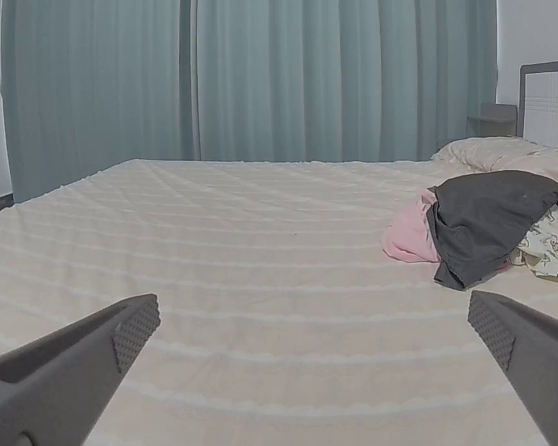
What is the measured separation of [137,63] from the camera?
5.562ft

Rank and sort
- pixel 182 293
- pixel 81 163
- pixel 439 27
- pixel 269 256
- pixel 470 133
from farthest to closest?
pixel 81 163 → pixel 470 133 → pixel 439 27 → pixel 269 256 → pixel 182 293

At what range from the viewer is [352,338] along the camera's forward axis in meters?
0.439

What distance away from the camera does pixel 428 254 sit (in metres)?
0.587

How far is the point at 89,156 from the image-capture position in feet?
6.392

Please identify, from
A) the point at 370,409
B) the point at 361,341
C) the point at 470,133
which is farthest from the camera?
the point at 470,133

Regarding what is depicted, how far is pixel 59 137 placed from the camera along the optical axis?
1.939 m

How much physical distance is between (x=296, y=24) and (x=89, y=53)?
1286mm

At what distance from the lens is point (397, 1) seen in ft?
4.604

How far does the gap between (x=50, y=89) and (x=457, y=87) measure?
2553 millimetres

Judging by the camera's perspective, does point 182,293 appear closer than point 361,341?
No

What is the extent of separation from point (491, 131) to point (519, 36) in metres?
0.527

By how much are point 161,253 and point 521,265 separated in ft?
2.293

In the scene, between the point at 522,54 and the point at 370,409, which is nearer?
the point at 370,409

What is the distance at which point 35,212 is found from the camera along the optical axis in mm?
896

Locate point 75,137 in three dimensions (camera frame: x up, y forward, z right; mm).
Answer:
(483, 1918, -1316)

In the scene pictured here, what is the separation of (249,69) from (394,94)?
0.795 metres

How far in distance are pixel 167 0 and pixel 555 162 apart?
200.1cm

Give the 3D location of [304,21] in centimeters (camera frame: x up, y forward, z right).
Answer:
(103.6, 150.5, 12.2)

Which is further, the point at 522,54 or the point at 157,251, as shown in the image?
the point at 522,54

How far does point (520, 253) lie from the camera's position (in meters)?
0.530

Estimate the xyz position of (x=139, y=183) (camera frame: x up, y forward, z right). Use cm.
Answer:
(13.0, 119.5, -51.8)

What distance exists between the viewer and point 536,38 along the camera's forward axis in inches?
42.61
